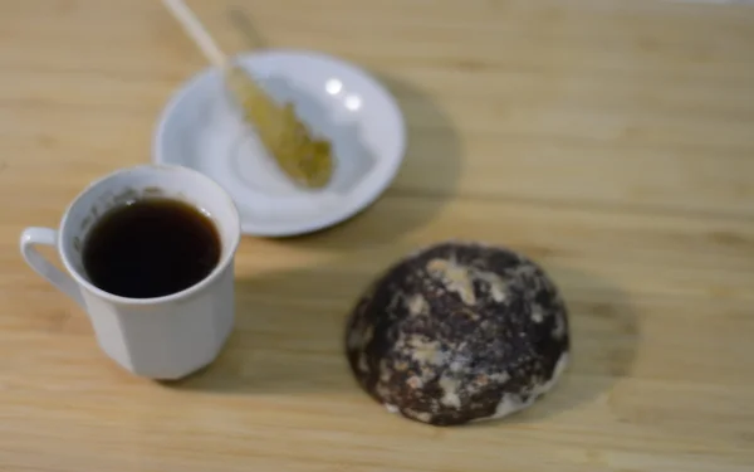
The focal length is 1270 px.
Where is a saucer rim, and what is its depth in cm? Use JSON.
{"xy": [324, 217], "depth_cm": 55.5}
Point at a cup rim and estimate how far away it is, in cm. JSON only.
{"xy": [165, 297], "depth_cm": 46.0}
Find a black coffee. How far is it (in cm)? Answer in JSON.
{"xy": [151, 248], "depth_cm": 49.3}
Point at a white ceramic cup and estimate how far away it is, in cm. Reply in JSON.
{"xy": [146, 319], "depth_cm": 46.9}
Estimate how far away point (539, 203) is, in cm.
58.2
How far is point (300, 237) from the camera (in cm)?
56.1
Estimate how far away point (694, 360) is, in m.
0.52
